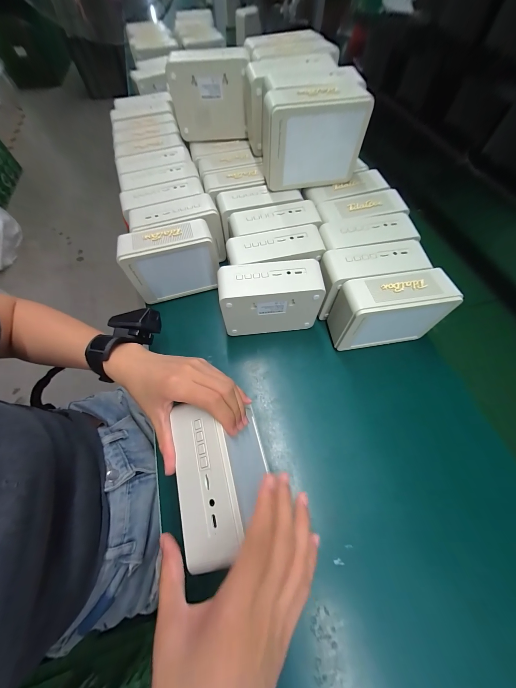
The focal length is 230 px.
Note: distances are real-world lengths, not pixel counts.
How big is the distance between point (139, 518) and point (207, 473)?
0.218 meters

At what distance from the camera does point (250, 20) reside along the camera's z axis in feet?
2.950

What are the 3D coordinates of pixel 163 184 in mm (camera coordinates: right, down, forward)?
(-160, -270, 397)

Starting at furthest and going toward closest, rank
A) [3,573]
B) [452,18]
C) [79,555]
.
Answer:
[452,18]
[79,555]
[3,573]

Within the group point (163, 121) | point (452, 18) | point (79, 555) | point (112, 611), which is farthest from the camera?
point (452, 18)

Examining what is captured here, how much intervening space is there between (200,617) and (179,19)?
1.433 m

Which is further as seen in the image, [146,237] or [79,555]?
[146,237]

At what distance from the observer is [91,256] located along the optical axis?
5.079 feet

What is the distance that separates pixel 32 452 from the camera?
0.201 meters

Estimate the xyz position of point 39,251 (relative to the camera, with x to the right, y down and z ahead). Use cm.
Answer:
(-140.5, -59.5, 150.8)

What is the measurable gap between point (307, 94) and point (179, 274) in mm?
296

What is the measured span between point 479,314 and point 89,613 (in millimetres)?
717

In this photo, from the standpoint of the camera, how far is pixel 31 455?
0.199m

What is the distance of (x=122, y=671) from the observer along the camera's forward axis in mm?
407

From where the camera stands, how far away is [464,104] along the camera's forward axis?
2.040 feet

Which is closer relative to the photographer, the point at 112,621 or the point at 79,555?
the point at 79,555

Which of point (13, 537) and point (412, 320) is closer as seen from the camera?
point (13, 537)

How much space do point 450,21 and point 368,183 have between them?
0.598 metres

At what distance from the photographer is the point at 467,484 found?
335 mm

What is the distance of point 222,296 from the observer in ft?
0.960

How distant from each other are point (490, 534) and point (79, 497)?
0.510m

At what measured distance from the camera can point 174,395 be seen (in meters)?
0.217

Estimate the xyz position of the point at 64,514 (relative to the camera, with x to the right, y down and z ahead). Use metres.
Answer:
(-0.204, 0.180, 0.247)
